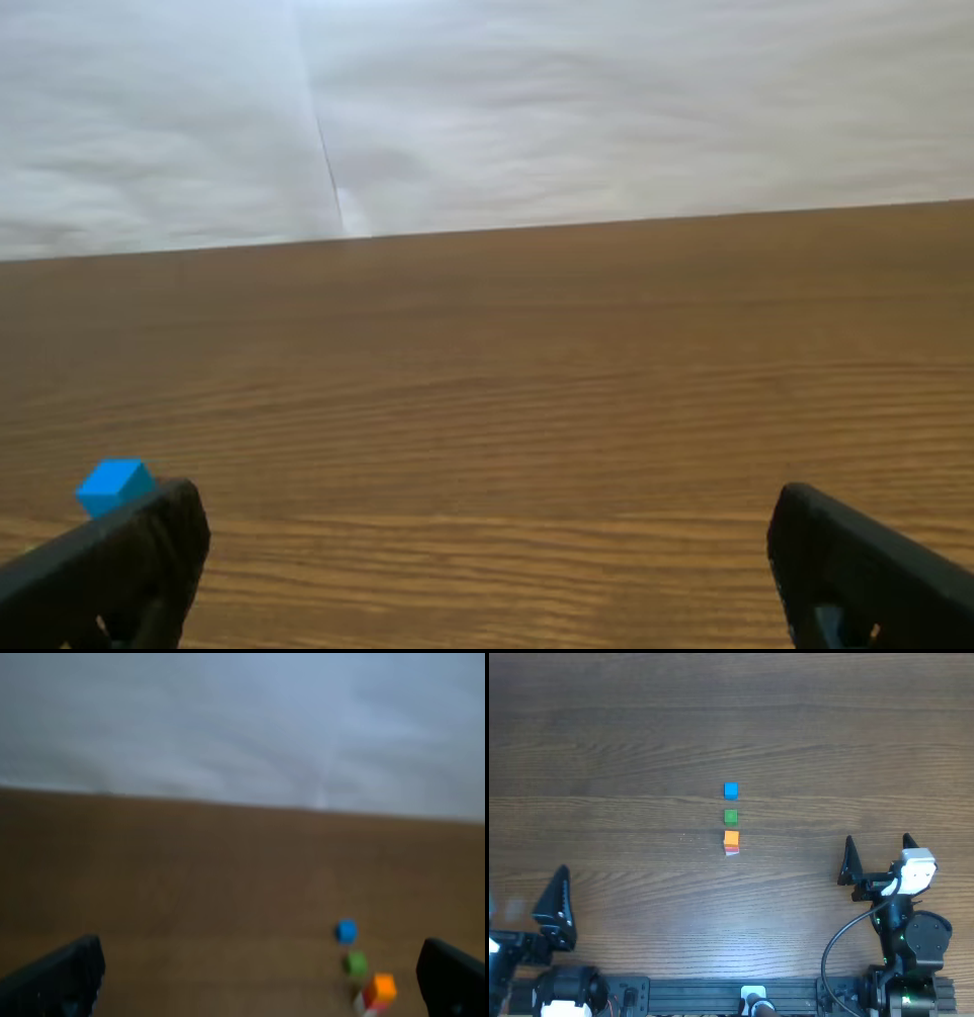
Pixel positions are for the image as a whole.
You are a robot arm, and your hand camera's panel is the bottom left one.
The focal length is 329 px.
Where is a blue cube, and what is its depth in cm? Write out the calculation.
Location: (345, 931)
Edges: (346, 919), (346, 945)
Apparent span = 945 - 919 = 26 px
Physical span ≈ 4.7 cm
Depth = focal length * physical span / apparent span = 329 * 4.7 / 26 = 59.5 cm
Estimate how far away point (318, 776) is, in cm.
80.3
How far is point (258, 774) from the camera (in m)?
0.792
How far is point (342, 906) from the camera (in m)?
0.639
